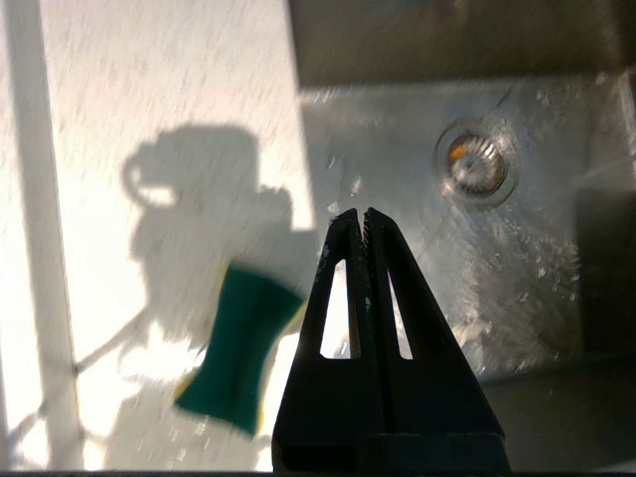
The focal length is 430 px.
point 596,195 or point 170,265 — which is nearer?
point 170,265

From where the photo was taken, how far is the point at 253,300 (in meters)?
0.27

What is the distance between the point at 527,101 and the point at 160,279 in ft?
1.71

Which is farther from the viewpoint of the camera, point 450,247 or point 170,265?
point 450,247

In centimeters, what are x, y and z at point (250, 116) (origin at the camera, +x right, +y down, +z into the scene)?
(-4.5, -8.2, 29.0)

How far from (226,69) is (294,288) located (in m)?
0.15

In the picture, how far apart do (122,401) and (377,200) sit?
353mm

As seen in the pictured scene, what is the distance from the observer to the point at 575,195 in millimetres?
550

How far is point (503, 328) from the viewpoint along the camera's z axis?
1.660 ft

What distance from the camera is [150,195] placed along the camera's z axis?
0.28 meters

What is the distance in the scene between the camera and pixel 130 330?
264 millimetres

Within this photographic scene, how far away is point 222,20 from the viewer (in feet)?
0.97

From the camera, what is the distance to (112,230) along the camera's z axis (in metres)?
0.27

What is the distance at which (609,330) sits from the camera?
1.686 ft

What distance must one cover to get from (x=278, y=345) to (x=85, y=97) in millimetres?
199

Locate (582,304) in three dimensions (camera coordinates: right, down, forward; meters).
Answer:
(0.323, 0.081, 0.519)

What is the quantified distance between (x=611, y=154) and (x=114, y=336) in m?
0.62

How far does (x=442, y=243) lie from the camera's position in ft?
1.70

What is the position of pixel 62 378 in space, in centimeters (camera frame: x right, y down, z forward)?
(-14.3, 7.9, 24.1)

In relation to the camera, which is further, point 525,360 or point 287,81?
point 525,360

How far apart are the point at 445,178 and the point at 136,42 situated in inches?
14.95
